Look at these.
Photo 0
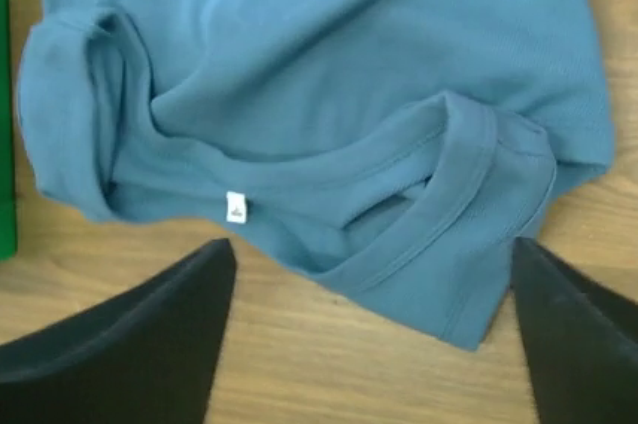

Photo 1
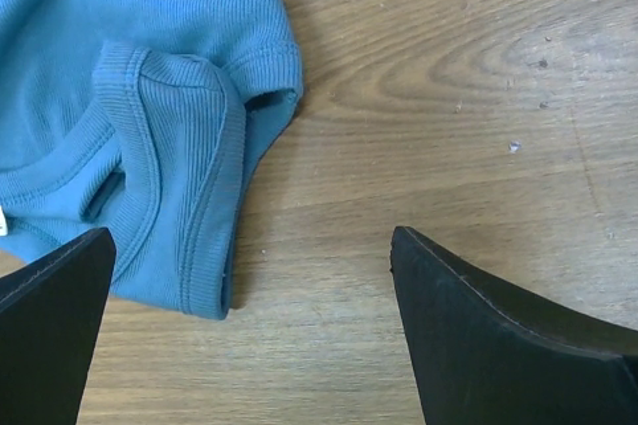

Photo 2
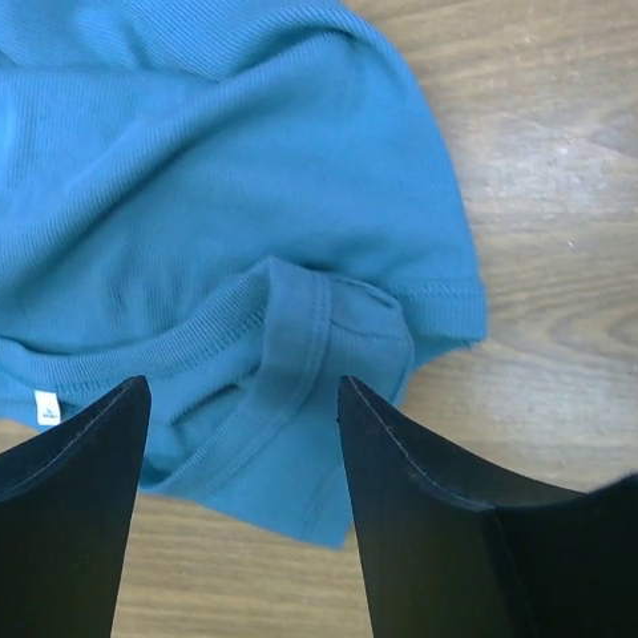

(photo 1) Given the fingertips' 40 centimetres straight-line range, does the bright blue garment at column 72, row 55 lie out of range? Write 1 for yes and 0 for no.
0
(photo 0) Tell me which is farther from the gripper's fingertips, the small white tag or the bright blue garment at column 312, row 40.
The small white tag
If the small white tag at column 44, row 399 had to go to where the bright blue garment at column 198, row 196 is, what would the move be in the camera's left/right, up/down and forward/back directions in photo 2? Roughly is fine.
7 centimetres right, 8 centimetres up, 4 centimetres back
